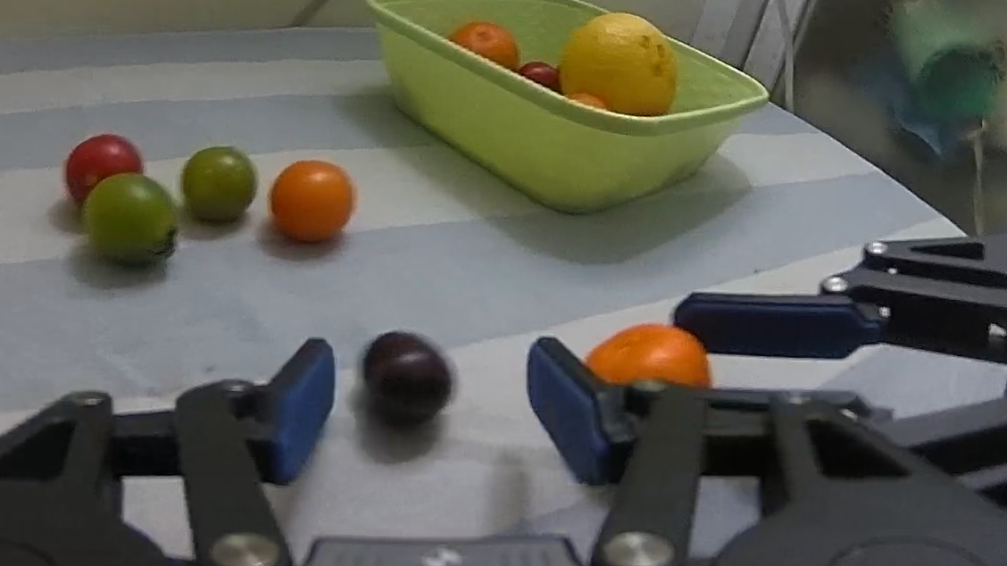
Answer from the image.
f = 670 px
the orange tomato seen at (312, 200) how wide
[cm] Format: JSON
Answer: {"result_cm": 3.1}
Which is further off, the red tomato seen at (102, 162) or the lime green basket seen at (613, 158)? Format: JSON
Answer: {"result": "lime green basket"}
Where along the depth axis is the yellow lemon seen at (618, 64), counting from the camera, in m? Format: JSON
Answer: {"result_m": 0.321}
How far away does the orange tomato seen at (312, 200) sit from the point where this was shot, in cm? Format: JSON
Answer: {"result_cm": 22.3}
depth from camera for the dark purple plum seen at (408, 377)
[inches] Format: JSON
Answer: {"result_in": 6.3}
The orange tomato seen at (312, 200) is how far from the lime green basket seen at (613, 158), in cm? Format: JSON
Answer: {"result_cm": 12.0}
